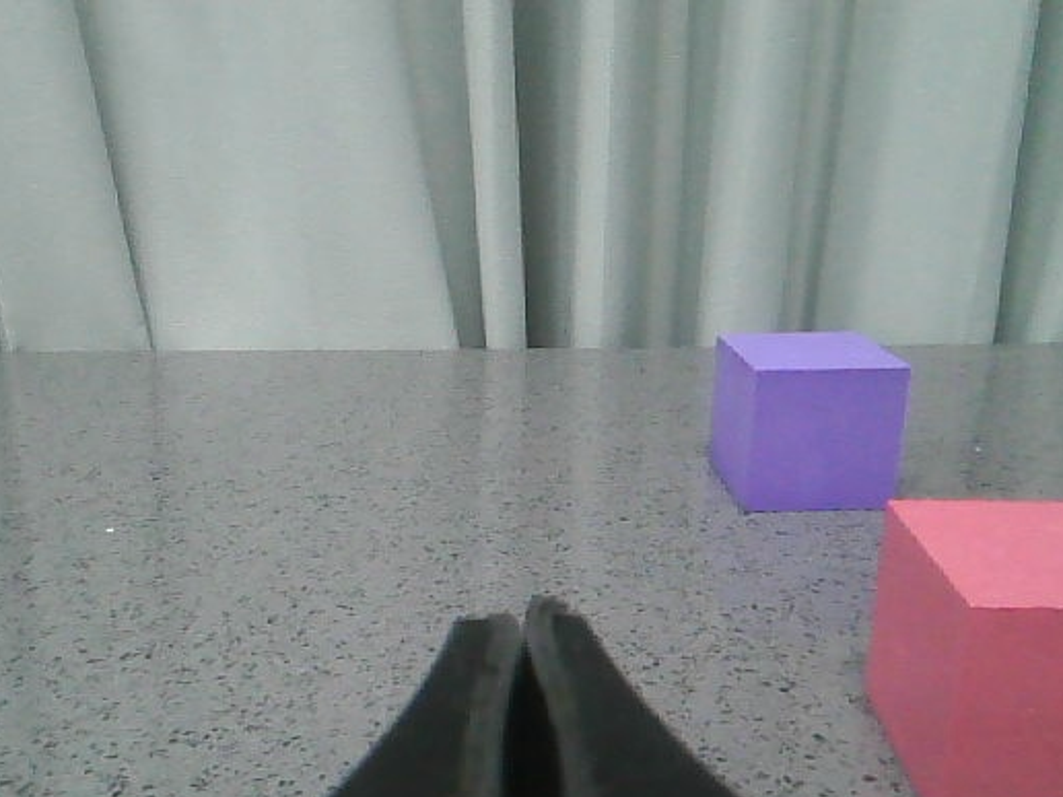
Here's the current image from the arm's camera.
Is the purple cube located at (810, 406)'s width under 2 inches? no
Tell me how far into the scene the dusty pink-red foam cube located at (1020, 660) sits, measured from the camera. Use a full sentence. The dusty pink-red foam cube located at (1020, 660) is at a depth of 21.9 centimetres.
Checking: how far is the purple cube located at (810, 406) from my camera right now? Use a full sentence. The purple cube located at (810, 406) has a depth from the camera of 39.2 centimetres.
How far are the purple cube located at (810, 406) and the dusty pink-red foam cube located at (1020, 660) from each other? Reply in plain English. Straight-line distance, the purple cube located at (810, 406) to the dusty pink-red foam cube located at (1020, 660): 18.4 centimetres.
